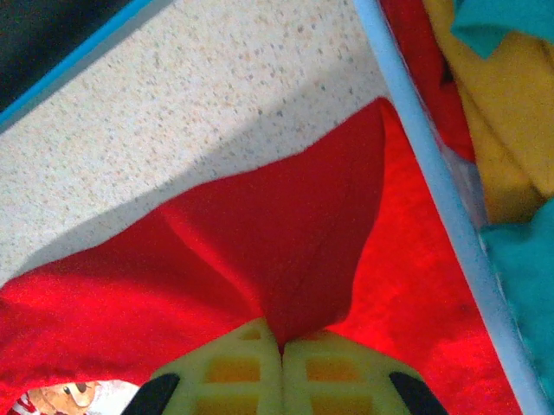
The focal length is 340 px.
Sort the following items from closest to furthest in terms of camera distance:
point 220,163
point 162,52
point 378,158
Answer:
point 378,158 < point 220,163 < point 162,52

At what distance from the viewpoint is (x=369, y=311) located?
0.187 m

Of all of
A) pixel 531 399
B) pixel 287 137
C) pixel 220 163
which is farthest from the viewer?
pixel 220 163

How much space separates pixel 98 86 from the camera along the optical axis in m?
0.296

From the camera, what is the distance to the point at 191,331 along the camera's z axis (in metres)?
0.241

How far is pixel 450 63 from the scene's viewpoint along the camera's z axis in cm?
13.0

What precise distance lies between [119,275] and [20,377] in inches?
7.06

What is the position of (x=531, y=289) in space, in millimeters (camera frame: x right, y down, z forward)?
(91, 28, 121)

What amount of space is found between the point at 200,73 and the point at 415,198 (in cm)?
17.0

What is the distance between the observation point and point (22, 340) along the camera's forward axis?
1.089 ft

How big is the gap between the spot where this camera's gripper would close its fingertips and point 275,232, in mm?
117

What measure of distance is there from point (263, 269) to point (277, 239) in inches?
0.81

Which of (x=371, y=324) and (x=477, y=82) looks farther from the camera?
(x=371, y=324)

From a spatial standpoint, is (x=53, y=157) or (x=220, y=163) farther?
(x=53, y=157)

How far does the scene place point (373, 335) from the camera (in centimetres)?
18.6

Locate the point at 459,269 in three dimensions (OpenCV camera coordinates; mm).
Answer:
(89, 29, 166)

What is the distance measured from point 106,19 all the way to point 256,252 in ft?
0.848

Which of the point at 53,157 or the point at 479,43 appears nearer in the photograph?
the point at 479,43

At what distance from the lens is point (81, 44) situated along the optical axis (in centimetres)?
31.8

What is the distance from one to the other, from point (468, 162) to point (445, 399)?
11.7cm

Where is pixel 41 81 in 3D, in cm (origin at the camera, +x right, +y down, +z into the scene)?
(-24.8, -13.5, 35.0)

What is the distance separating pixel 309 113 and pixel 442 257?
0.110 meters

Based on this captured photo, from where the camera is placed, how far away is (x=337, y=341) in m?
0.075

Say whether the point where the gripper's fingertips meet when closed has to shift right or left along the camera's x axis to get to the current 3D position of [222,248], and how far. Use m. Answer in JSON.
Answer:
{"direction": "left", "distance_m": 0.039}

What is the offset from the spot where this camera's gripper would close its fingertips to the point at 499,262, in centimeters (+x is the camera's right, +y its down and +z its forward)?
(8.1, -1.5, 3.3)

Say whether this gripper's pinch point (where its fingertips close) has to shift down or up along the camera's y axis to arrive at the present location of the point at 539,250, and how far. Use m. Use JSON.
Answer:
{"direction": "up", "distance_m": 0.020}

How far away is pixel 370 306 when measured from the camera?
0.613 ft
